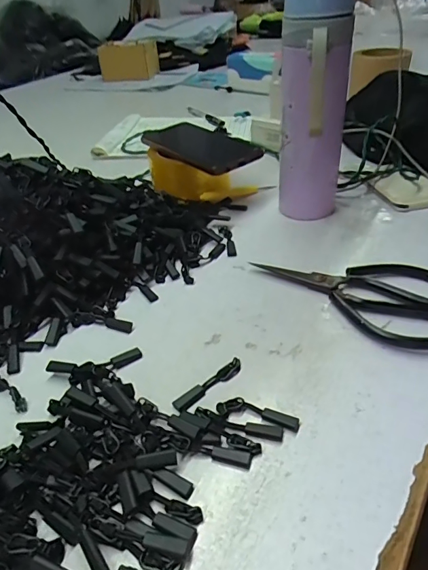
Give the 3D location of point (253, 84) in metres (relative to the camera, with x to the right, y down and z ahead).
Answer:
(0.082, -0.415, 0.871)

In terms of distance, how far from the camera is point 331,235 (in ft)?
1.473

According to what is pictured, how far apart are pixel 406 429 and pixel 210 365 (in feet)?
0.455

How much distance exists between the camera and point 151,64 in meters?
1.087

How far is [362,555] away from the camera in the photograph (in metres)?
0.213

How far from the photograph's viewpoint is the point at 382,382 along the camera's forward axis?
0.295m

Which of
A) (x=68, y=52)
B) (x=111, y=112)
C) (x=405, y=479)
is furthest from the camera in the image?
(x=68, y=52)

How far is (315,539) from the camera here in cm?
22.0

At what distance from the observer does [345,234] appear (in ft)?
1.474

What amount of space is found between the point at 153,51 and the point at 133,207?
2.698 feet

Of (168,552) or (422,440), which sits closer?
(168,552)

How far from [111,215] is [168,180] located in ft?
0.457

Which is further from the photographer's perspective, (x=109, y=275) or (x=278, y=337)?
(x=109, y=275)

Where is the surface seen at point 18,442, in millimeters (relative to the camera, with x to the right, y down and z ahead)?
(-125, 101, 269)

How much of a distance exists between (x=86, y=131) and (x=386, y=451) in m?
0.887

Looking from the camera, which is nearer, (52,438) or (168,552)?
(168,552)

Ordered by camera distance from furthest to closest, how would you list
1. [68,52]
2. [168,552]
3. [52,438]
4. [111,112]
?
[68,52], [111,112], [52,438], [168,552]

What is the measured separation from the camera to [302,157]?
436mm

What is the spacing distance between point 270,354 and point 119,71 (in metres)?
1.022

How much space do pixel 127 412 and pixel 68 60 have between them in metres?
2.232

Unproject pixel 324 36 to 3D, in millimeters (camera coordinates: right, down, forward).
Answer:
(90, -203, 343)

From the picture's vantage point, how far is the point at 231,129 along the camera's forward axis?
0.706 metres

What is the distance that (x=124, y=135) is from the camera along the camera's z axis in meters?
0.731
